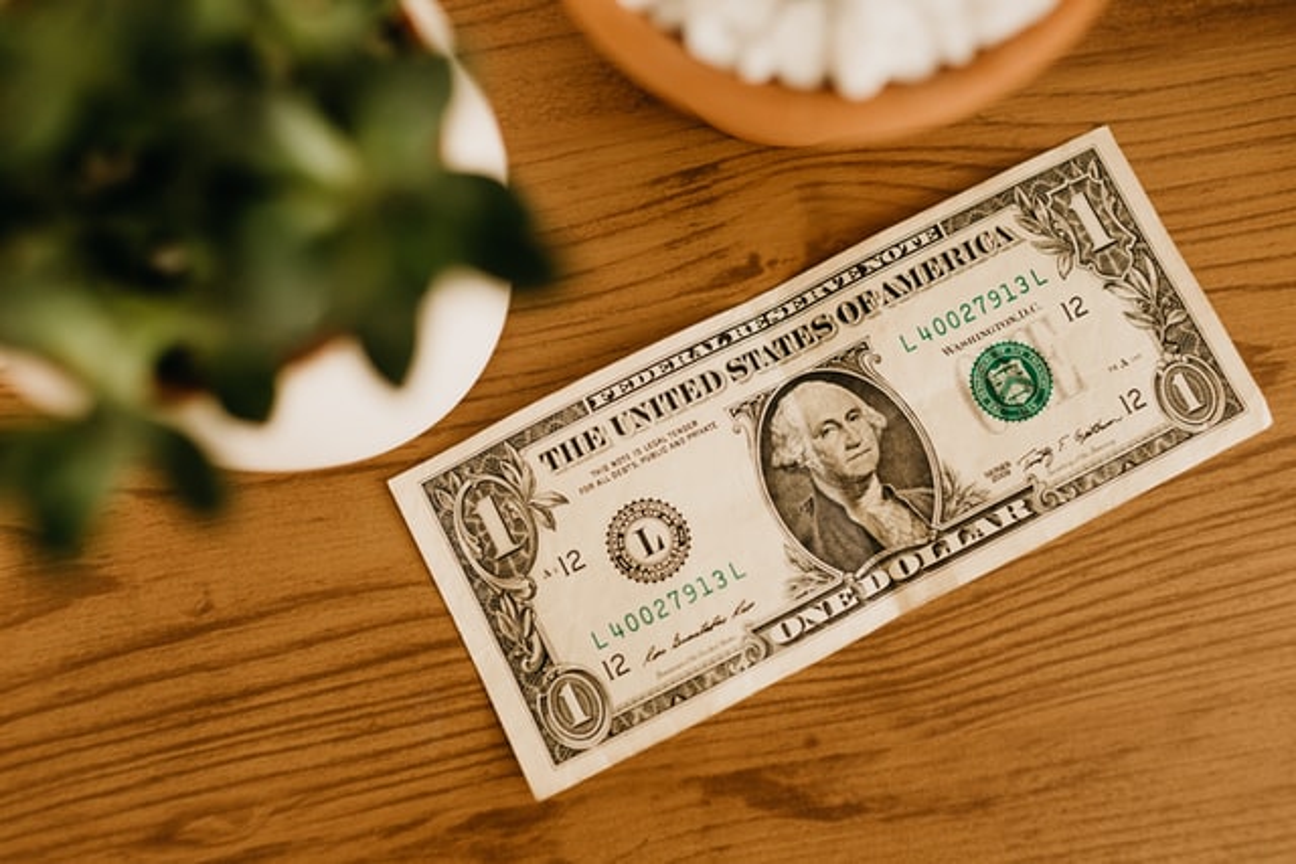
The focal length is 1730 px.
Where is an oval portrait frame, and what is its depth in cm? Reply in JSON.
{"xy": [892, 466], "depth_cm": 34.3}
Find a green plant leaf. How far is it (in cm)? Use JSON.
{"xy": [495, 229], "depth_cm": 21.9}
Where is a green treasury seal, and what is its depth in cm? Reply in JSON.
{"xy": [1011, 381], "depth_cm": 34.5}
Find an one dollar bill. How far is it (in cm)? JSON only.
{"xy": [823, 458], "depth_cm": 34.2}
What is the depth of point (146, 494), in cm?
33.3
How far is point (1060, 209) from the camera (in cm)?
34.8
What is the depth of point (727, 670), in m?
0.337
